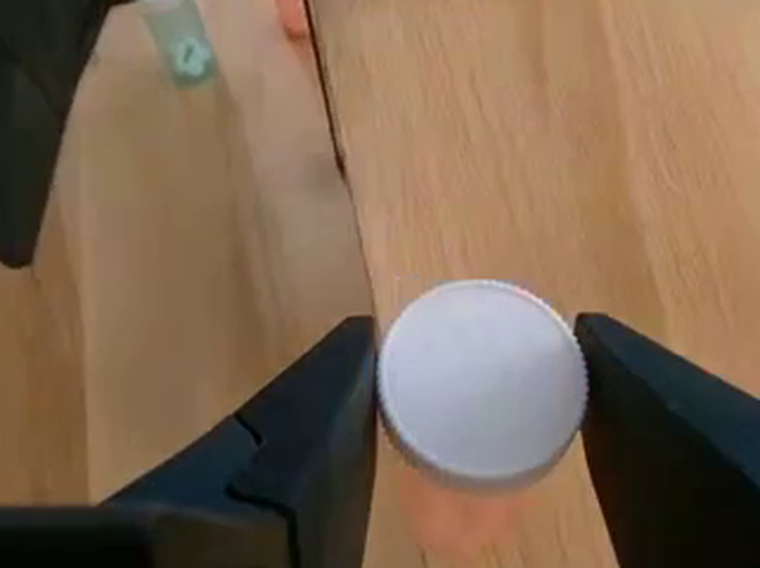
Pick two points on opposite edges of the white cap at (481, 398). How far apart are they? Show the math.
Physical size ≈ 2.6 cm
Edge pixels: (481, 282), (481, 486)
Apparent size = 486 - 282 = 204 px
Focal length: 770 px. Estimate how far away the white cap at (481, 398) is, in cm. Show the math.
Distance = focal length · physical size / apparent size = 770 · 2.6 / 204 = 9.8 cm
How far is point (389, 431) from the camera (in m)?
0.095
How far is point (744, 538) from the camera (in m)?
0.062
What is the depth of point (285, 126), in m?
0.352
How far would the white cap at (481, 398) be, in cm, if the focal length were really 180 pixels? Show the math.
Distance = focal length · physical size / apparent size = 180 · 2.6 / 204 = 2.3 cm
